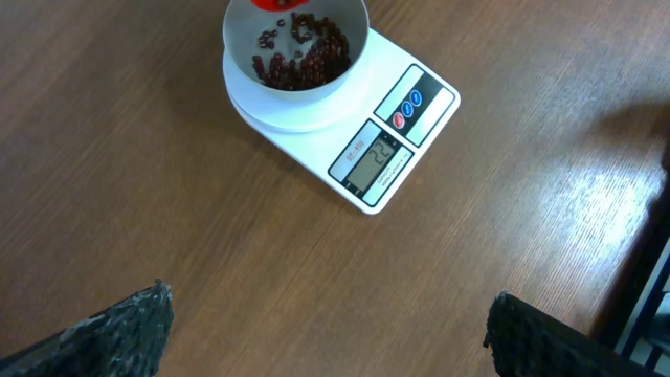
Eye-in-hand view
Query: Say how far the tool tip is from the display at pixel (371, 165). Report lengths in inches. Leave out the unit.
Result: 9.3
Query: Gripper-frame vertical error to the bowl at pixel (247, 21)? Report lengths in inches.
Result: 2.9 up
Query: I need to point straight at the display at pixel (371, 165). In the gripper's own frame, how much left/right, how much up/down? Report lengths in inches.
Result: 1.3 right / 1.9 down
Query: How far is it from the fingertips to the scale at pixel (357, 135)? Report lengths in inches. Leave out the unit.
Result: 9.6
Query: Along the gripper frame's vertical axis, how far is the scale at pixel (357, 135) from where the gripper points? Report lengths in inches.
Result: 1.0 down
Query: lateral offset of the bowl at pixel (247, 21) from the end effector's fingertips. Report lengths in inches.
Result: 3.1 left
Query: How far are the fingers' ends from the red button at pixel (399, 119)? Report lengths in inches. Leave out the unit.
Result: 10.3
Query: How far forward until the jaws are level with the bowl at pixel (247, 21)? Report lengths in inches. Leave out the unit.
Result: 10.6
